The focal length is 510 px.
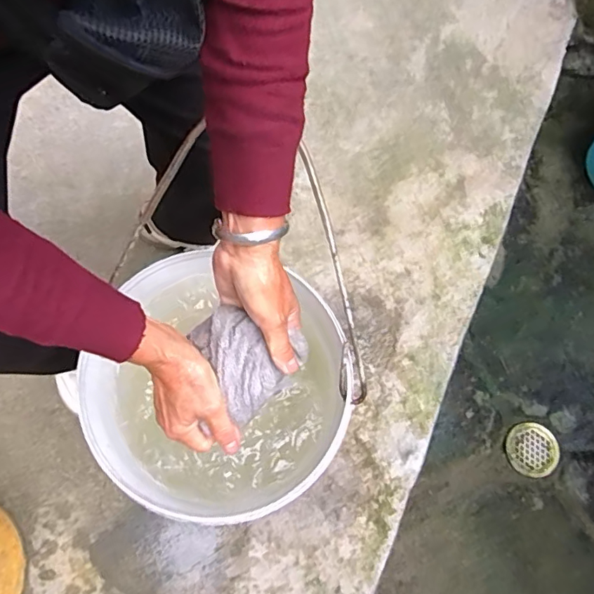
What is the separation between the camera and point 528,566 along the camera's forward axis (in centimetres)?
105.0

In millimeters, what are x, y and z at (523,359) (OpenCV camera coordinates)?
(525, 144, 1173)

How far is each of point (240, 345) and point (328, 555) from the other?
57.5cm

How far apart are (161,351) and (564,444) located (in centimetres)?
104.7

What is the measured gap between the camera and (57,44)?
0.978 feet

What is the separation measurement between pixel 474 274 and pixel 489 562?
1.967 ft

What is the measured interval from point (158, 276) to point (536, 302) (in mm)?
958

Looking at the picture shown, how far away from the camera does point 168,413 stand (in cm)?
44.7

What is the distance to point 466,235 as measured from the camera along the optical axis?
103.7cm

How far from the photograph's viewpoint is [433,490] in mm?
1092

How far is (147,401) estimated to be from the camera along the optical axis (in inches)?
25.71

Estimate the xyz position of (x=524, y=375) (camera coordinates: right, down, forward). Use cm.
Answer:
(52.5, 18.2, 116.5)

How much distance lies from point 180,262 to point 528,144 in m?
0.869

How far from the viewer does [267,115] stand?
13.35 inches

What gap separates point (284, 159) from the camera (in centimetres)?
36.3

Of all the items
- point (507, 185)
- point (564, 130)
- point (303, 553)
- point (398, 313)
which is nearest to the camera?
point (303, 553)

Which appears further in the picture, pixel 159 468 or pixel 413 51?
pixel 413 51

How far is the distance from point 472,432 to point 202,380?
0.870 m

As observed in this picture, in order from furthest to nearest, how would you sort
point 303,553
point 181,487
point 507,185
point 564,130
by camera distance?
point 564,130 → point 507,185 → point 303,553 → point 181,487

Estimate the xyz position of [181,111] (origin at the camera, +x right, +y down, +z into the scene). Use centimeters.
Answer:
(-12.1, -19.5, 53.2)

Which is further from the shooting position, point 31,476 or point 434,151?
point 434,151

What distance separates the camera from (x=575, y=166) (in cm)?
135.6

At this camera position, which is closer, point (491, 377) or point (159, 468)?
point (159, 468)
